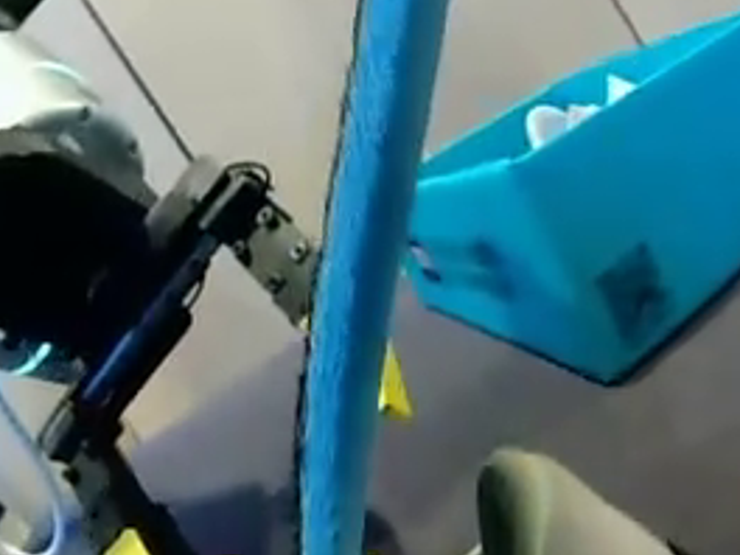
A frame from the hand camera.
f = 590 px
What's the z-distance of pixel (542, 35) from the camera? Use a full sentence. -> Pixel (542, 35) lies at roughly 171.0 centimeters from the camera.
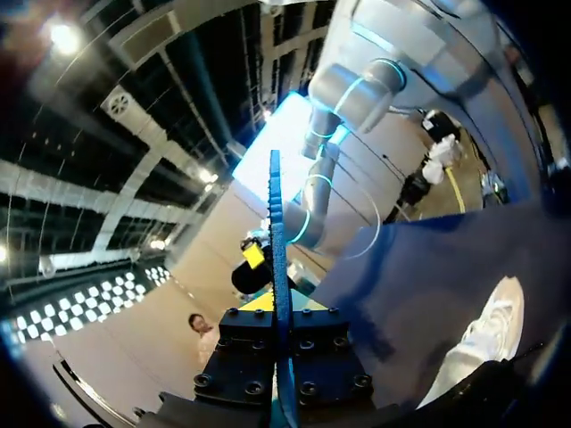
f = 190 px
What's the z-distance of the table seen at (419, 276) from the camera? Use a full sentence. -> The table seen at (419, 276) lies at roughly 41.2 centimeters from the camera.
